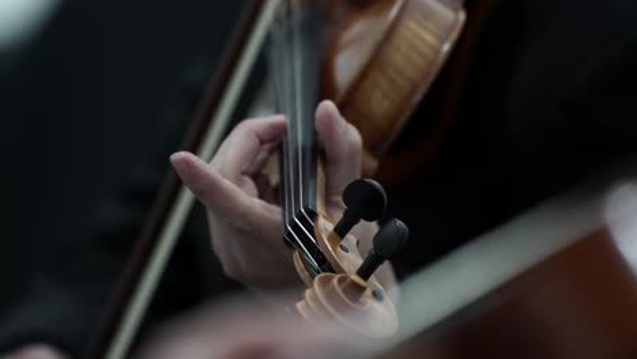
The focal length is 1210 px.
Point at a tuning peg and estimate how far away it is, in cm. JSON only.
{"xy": [384, 246], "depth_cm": 64.2}
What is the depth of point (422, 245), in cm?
93.5
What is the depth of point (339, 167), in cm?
79.8
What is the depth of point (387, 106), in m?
0.886
